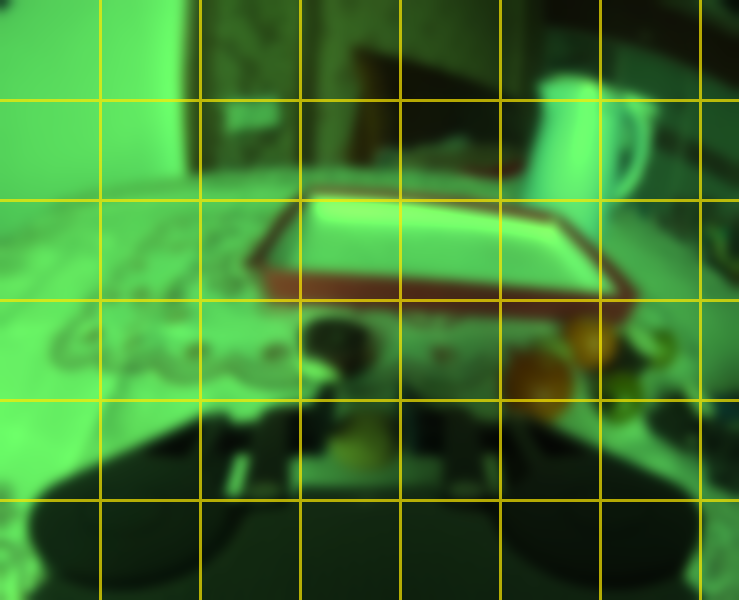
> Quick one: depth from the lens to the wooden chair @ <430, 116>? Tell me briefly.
1.352 m.
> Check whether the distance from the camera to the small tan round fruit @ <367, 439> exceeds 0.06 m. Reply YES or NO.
YES
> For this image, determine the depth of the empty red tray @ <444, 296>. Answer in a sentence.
I'd say 0.240 m.
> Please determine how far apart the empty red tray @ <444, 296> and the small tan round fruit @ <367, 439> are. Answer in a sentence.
It's about 0.139 m.
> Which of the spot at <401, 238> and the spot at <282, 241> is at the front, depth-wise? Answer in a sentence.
It looks like the spot at <282, 241> is nearer.
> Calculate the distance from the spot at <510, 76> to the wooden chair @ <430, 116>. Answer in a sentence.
They're about 1.449 m apart.
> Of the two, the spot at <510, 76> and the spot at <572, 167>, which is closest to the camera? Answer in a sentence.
The spot at <572, 167> sits closer.
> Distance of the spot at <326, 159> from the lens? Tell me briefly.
1.185 m, roughly.
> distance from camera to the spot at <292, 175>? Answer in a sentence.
I'd estimate 0.566 m.
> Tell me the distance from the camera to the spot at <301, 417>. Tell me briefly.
Around 0.104 m.
